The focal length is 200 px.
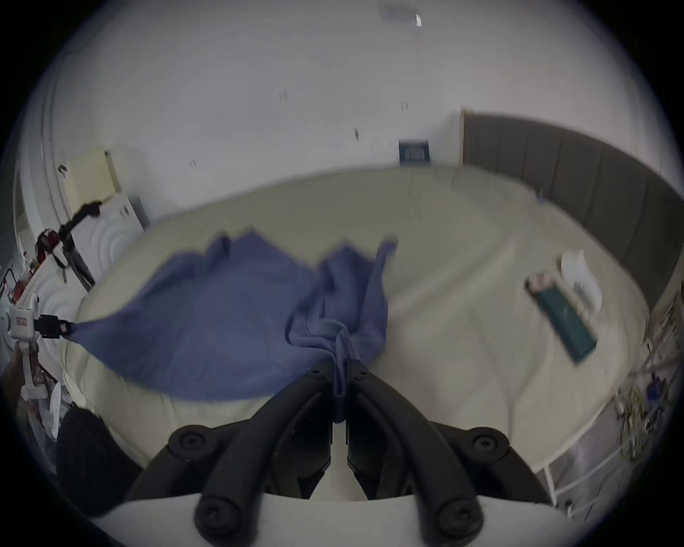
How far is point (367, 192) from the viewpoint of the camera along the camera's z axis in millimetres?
594

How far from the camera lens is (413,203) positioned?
19.12 inches

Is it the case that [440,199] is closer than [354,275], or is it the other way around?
[354,275]

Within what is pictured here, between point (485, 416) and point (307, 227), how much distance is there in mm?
466

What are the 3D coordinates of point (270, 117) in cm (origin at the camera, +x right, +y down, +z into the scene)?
(-37.0, -80.4, 79.6)

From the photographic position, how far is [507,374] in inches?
6.17

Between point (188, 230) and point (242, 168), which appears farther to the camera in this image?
point (242, 168)

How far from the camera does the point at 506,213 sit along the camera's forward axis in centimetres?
38.9

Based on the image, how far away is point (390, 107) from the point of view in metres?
0.793

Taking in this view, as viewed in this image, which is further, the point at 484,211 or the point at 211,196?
the point at 211,196

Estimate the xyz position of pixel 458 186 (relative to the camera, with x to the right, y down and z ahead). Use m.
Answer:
(0.387, -0.291, 0.561)

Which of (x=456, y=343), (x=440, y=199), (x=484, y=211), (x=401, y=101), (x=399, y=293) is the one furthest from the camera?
(x=401, y=101)

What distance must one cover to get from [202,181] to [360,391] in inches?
54.18

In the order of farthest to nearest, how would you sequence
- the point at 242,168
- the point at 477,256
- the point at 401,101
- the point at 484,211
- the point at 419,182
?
the point at 242,168, the point at 401,101, the point at 419,182, the point at 484,211, the point at 477,256

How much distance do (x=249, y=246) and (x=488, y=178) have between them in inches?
33.42

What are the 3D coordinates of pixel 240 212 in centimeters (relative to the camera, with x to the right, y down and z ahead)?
(-36.2, -22.1, 64.3)

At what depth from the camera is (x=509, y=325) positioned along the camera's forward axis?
0.199 metres

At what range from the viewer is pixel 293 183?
83.8 cm

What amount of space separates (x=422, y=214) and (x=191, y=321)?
505mm

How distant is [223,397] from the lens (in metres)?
0.173

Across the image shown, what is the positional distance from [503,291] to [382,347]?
207 millimetres

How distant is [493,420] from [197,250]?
0.681m

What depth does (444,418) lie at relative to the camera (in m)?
0.144
